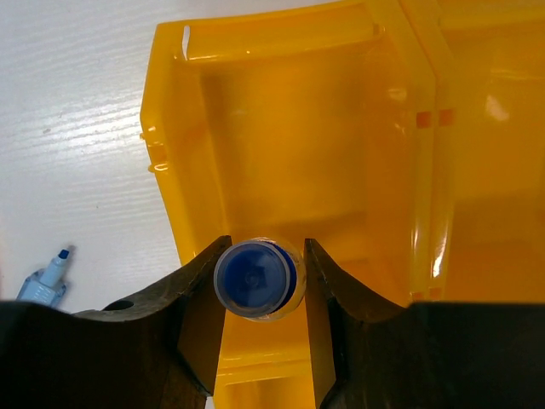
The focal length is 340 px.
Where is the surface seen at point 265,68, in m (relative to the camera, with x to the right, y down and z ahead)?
(-0.009, -0.080, 0.199)

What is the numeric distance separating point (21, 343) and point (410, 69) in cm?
14.7

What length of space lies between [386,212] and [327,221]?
0.053m

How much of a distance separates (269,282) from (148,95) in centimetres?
9.4

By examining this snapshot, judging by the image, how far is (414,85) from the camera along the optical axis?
13.4 cm

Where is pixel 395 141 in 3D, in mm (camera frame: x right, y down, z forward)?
(55, -29, 159)

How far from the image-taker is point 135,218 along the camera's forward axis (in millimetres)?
234

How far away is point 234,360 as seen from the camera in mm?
181

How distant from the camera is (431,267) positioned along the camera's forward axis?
0.535ft

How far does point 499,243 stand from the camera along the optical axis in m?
0.246

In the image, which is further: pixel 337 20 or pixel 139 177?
pixel 139 177

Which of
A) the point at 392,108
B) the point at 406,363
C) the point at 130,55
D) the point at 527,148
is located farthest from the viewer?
the point at 527,148

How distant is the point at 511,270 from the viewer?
0.776ft

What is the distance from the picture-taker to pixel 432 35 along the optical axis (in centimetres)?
14.3

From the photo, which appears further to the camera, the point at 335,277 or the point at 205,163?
the point at 205,163

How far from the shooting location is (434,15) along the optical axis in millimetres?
151

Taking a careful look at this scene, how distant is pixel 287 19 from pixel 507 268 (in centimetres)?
22.4
